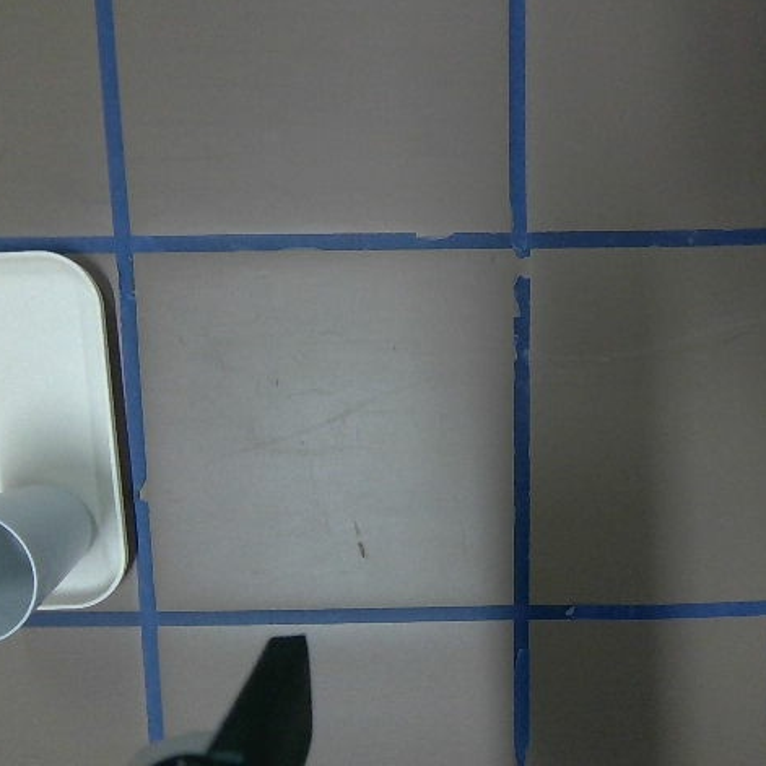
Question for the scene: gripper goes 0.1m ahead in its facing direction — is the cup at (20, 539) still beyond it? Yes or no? yes
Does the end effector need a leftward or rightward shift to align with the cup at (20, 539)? Left.
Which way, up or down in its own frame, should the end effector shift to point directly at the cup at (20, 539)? Down.
